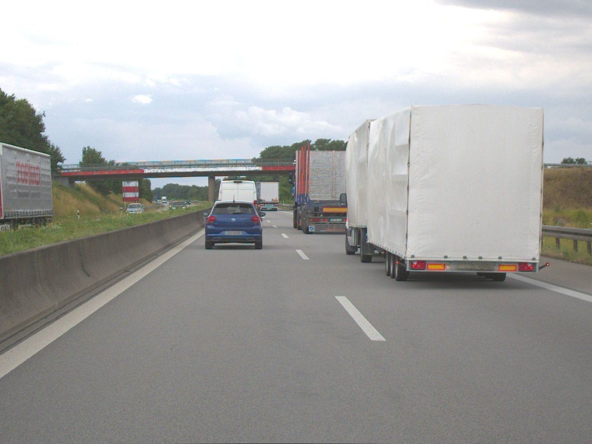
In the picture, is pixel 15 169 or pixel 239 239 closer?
pixel 239 239

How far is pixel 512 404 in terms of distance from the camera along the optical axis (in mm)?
9309

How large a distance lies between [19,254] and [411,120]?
8.55 metres

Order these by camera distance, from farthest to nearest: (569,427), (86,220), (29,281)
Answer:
(86,220) > (29,281) > (569,427)

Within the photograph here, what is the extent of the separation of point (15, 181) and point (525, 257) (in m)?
33.8

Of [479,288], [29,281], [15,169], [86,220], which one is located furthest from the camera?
[15,169]

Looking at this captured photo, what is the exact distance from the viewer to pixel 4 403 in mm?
9215

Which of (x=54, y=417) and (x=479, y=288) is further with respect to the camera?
(x=479, y=288)

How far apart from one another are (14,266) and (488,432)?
25.8 ft

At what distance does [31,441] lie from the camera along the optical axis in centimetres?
789

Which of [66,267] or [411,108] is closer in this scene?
[66,267]

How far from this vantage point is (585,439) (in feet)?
26.0

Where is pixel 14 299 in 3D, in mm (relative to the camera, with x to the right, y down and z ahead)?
(-3179, 868, 14265)

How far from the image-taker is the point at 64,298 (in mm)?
17124

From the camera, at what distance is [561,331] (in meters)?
14.3

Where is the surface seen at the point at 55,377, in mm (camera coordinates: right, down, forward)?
(-2019, 1301, 10602)

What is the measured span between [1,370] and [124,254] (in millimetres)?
14305

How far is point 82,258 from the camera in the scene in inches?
791

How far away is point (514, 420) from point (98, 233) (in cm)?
1603

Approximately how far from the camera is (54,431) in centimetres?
821

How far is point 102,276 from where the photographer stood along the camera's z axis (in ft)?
68.8

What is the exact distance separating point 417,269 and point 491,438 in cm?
1413

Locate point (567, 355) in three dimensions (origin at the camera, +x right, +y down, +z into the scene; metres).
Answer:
(2.59, 1.26, 12.13)
